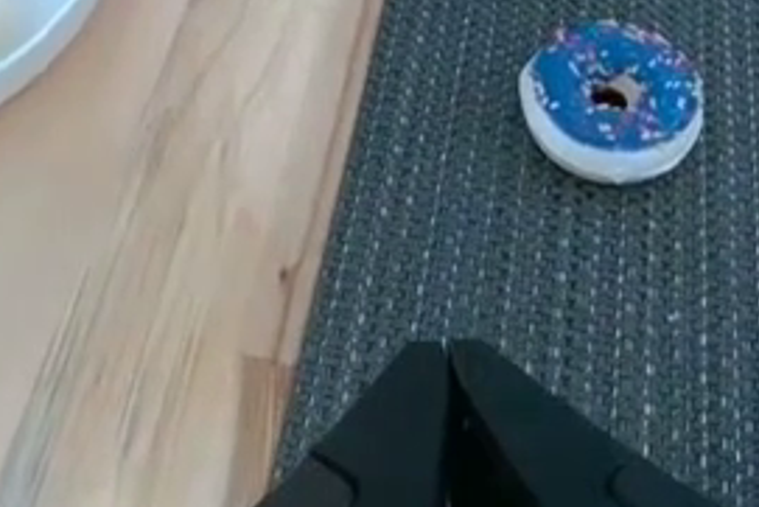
Which side should I shove the blue-and-white donut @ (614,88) from, right or left, so it slides out of the frame across the closer side edge?
Answer: Left
Moving the blue-and-white donut away from the photo's centre by pushing: which side is the pusher on, left or right?
Answer: Left
